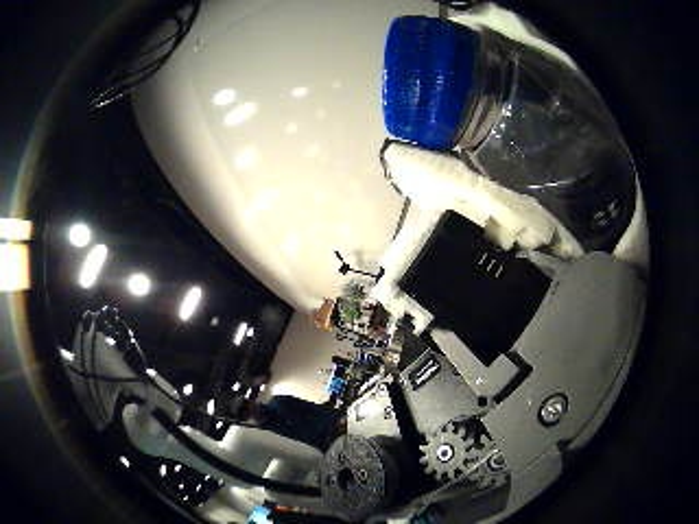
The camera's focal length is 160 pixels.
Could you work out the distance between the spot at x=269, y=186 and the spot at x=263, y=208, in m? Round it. roughly 0.3 meters
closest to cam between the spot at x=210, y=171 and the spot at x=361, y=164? the spot at x=361, y=164
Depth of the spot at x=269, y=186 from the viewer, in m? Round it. roughly 1.1 meters
